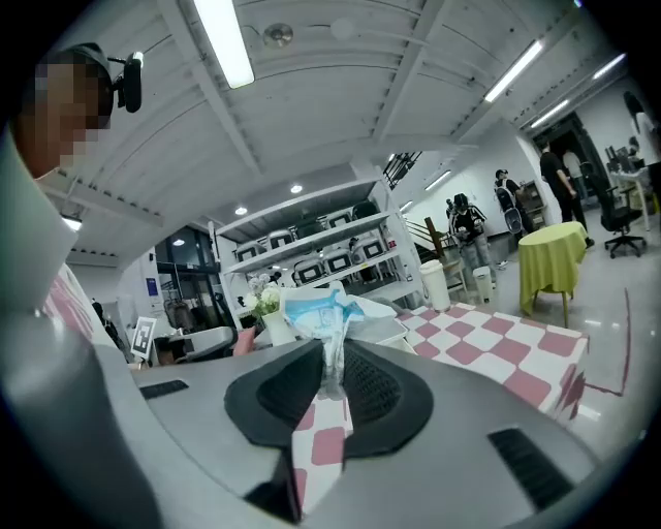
Operator: How far into the scene is the point at (291, 166), counting from the camera? Round it.
Robot: 2.2 metres.
Operator: Quick one: depth of the point at (325, 122)? Round it.
Robot: 1.7 metres.
Operator: Estimate depth: the point at (195, 292). Round it.
Robot: 4.4 metres.
Operator: Depth to the point at (422, 257), please. Round it.
Robot: 5.0 metres.
Operator: Which of the point at (194, 189) and the point at (419, 147) is the camera farther from?
Robot: The point at (419, 147).
Operator: Please report the distance between the lens and the point at (389, 207). Round it.
Robot: 1.7 metres.
